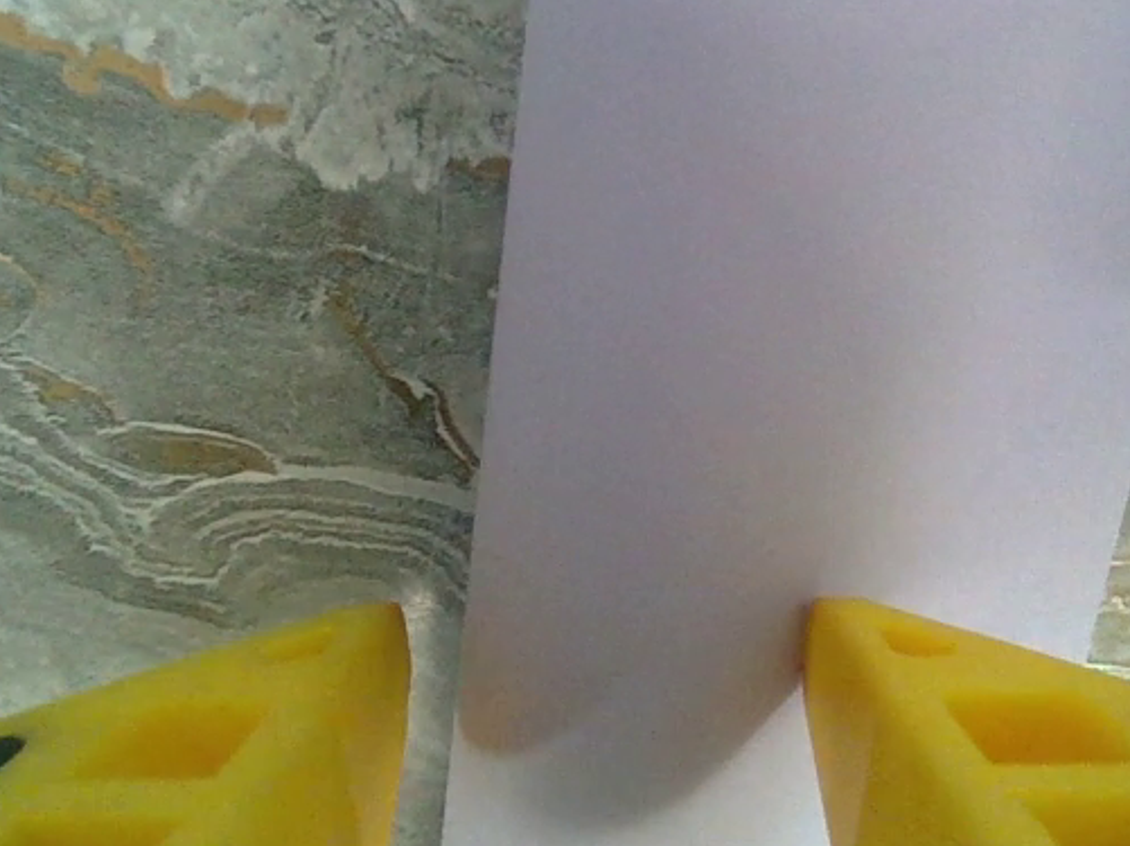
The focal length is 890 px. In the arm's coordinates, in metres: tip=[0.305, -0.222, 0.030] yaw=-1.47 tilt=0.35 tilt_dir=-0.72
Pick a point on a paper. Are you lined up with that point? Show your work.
Paper: pixel (851, 226)
Spot straight below the gripper: (591, 624)
Error right in the image ≈ 0.029 m
Error up in the image ≈ 0.043 m
Image right, in the arm's axes = (cos(yaw), sin(yaw)) = (cos(-1.47), sin(-1.47)) = (0.101, -0.995)
Image up, in the arm's axes = (-sin(yaw), cos(yaw)) = (0.995, 0.101)
Move = error right · image right + error up · image up = 0.029 · (0.101, -0.995) + 0.043 · (0.995, 0.101) = (0.046, -0.025) m
New position = tip + move = (0.305, -0.222) + (0.046, -0.025) = (0.351, -0.247) m
Distance to move = √(0.046² + (-0.025)²) = 0.052 m
Lined up (within 0.02 m)? 0.052 ≥ 0.02, so no
